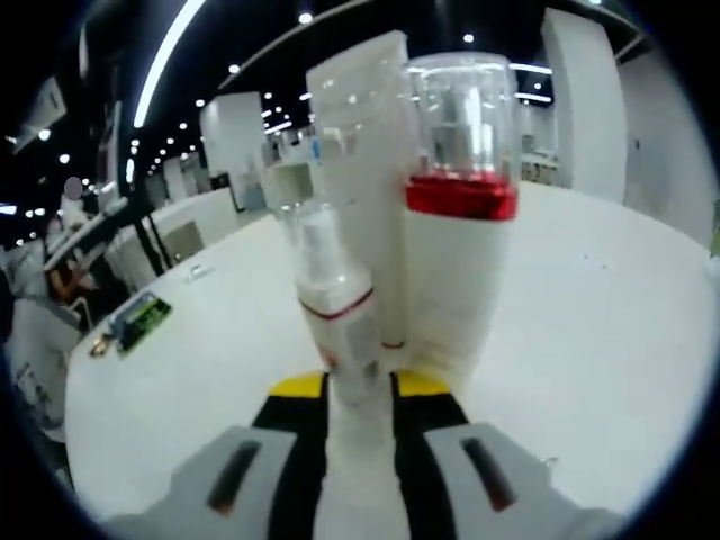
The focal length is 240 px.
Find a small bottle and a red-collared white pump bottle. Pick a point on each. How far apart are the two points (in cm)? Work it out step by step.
Small bottle: at (335, 293), depth ≈ 8.6 cm
Red-collared white pump bottle: at (461, 194), depth ≈ 6.0 cm
Offset across the image ≈ 4.8 cm
Depth offset = 8.6 - 6.0 = 2.6 cm
Distance = √(offset across the image² + depth offset²) = √(4.8² + 2.6²) = 5.5 cm
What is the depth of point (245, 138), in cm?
355.0
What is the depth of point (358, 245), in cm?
10.6
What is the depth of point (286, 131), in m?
4.625
